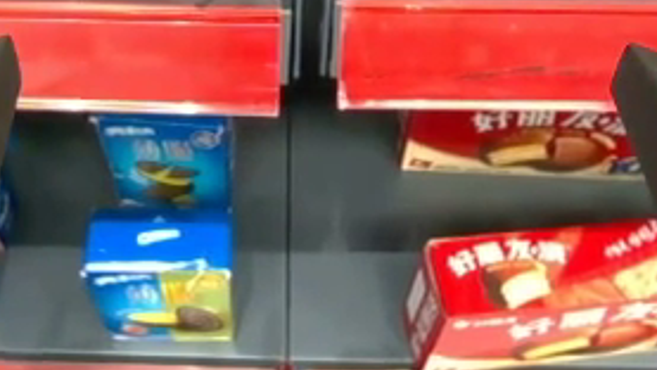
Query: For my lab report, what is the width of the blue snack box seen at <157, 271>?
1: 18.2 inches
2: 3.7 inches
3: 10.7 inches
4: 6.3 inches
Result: 2
